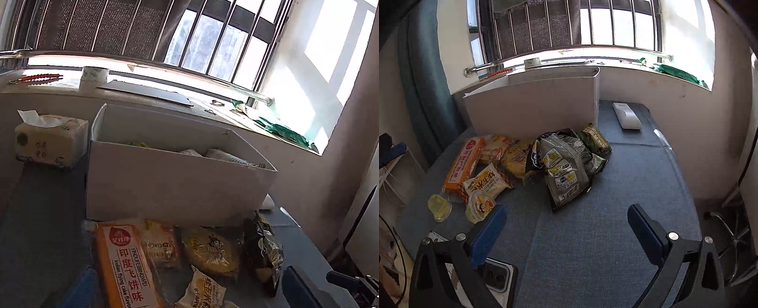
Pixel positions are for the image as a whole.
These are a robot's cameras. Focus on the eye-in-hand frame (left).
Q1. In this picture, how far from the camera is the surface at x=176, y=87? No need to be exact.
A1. 1.07 m

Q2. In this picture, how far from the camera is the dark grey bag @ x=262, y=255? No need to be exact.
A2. 0.25 m

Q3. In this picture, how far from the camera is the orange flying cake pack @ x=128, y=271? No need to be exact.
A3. 0.20 m

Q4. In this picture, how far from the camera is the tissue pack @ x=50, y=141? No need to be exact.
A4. 0.35 m

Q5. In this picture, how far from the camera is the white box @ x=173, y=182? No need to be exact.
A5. 0.30 m

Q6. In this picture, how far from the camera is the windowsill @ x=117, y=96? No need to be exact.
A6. 0.53 m

